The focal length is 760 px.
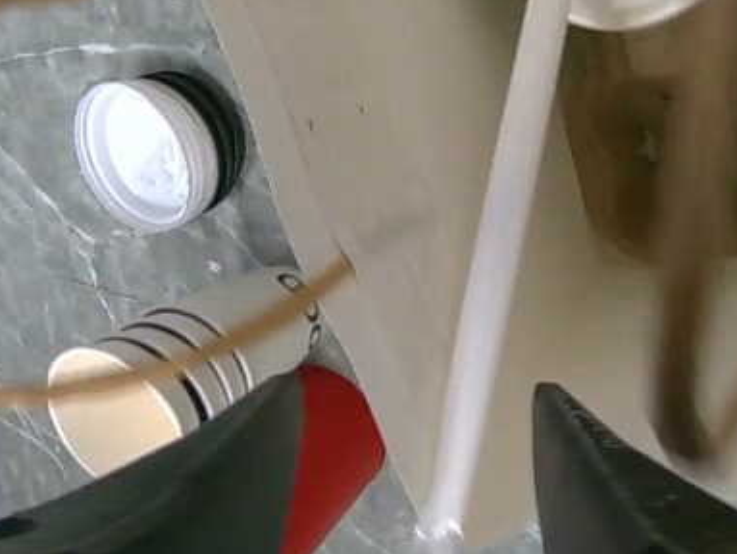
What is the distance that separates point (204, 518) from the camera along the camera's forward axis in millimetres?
95

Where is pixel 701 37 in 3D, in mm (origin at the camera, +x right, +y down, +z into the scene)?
(148, -107, 326)

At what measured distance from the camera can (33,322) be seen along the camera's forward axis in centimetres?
66.2

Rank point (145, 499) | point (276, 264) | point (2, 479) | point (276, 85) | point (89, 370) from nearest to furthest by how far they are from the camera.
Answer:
point (145, 499)
point (276, 85)
point (89, 370)
point (276, 264)
point (2, 479)

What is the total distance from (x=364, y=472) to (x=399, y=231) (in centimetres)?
35.3

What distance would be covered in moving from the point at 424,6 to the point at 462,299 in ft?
0.318

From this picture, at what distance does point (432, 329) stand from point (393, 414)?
2.8 cm

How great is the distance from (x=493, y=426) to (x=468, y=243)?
59 millimetres

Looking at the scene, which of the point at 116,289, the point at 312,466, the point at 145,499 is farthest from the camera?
the point at 116,289

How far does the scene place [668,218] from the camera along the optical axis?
1.196 ft

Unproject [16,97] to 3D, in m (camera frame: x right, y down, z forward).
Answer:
(-0.256, -0.131, 0.580)

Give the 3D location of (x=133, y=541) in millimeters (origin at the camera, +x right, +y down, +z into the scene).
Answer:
(-23, 26, 75)

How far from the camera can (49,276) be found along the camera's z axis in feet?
2.078

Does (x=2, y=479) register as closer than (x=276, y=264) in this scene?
No

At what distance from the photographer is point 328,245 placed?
182mm

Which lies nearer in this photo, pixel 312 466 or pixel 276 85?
pixel 276 85

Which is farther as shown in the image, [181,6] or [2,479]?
[2,479]

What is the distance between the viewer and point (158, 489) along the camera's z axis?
90mm

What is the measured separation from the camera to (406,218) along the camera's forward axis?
0.206 m

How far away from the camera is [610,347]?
11.21 inches

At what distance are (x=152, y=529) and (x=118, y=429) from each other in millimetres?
340

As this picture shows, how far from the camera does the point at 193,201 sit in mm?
471

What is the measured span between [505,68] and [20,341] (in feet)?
1.789
